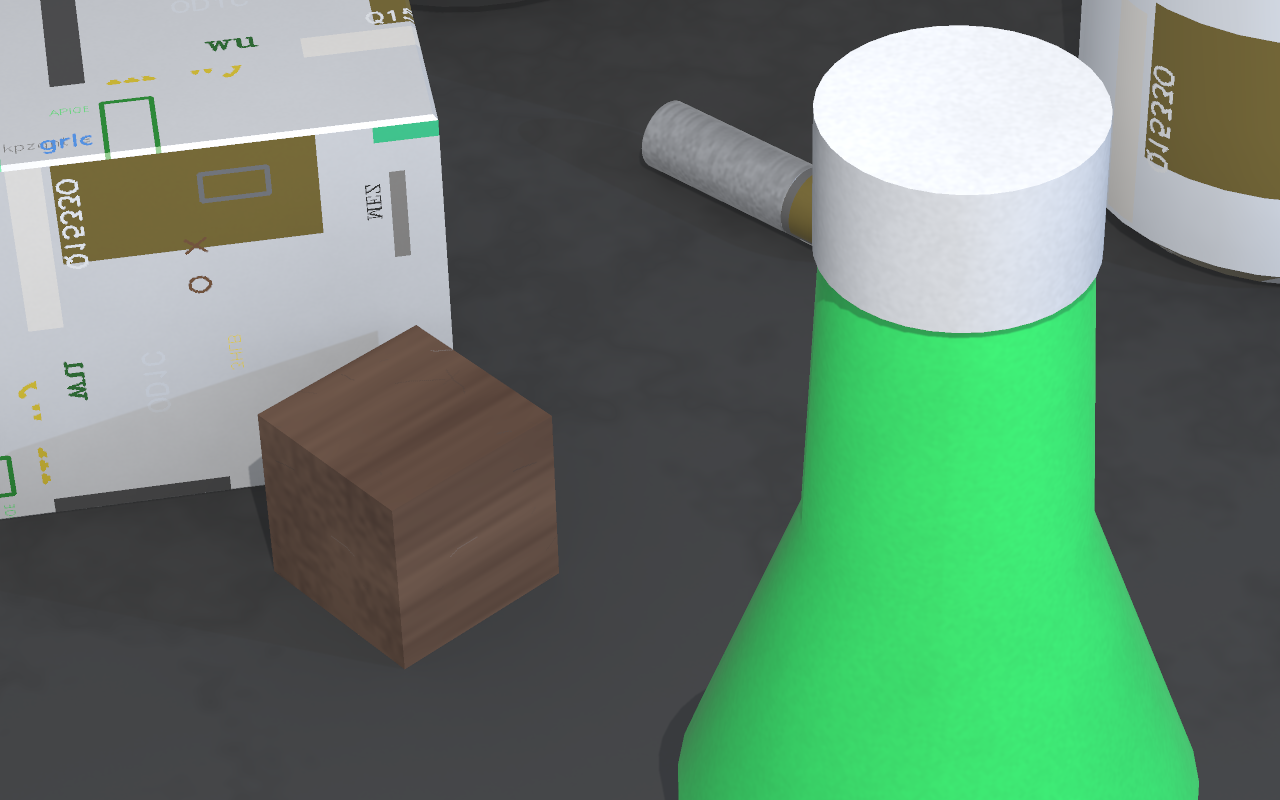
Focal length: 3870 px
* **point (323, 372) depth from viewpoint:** 69.0 centimetres
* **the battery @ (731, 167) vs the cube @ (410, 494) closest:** The cube
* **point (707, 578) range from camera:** 68.2 centimetres
